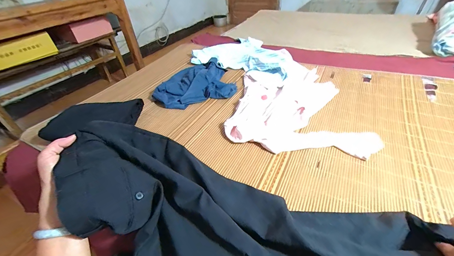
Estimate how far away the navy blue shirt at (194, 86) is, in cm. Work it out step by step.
Edges: (154, 100), (226, 70)
True span ≈ 34.4 cm
Span in the image = √((226 - 154)² + (100 - 70)²) = 78 px
Focal length ≈ 210 px
Depth = focal length · true span / span in the image = 210 · 34.4 / 78 = 92.6 cm
